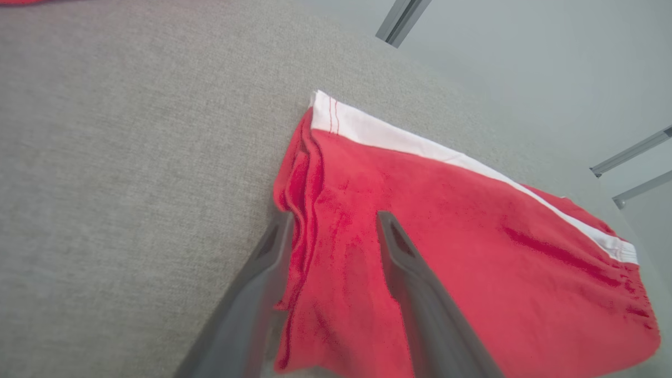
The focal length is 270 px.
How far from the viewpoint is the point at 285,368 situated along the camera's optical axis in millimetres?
104

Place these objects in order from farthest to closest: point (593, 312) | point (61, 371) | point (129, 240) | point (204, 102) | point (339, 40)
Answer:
point (339, 40)
point (593, 312)
point (204, 102)
point (129, 240)
point (61, 371)

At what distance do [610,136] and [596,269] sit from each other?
3.194 feet

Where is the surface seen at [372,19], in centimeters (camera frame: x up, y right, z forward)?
(37.7, 8.1, 59.3)

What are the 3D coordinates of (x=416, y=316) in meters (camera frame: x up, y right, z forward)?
(-0.032, 0.020, 0.069)

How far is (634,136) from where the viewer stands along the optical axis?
0.834m

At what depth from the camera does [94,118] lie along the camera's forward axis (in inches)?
4.73

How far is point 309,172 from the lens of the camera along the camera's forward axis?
0.451 feet

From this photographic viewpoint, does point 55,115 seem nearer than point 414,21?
Yes

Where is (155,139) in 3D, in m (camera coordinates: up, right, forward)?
(0.023, -0.085, 0.128)

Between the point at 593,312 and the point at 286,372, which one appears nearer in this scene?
the point at 286,372

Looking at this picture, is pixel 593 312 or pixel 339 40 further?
pixel 339 40

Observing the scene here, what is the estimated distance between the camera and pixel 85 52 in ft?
0.438

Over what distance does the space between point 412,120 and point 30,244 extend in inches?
9.62

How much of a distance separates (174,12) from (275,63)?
72 millimetres

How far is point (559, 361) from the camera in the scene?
15.6 cm

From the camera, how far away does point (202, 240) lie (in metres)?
0.117

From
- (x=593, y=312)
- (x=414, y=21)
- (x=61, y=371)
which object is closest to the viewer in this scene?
(x=61, y=371)

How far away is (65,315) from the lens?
0.089 metres

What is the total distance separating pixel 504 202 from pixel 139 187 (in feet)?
0.666

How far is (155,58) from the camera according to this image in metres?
0.151

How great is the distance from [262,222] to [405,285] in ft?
0.257

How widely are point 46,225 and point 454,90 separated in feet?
1.266
